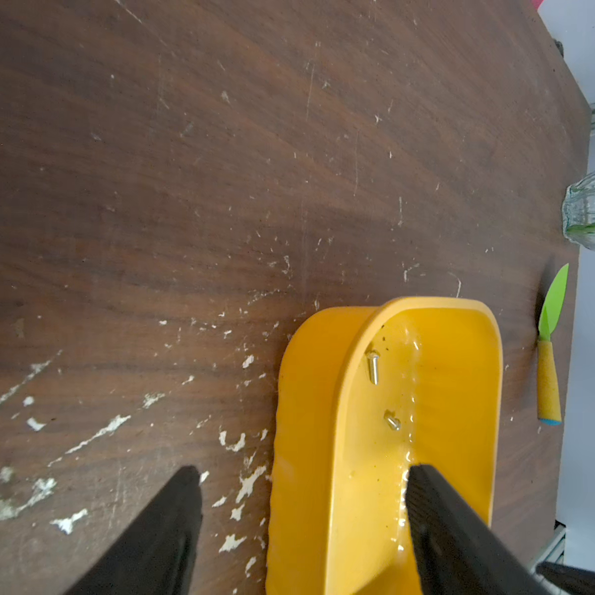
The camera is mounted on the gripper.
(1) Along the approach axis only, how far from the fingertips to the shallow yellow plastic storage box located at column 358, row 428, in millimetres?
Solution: 112 mm
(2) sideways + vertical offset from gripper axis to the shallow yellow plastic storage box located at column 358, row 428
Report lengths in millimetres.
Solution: right 42 mm, down 102 mm
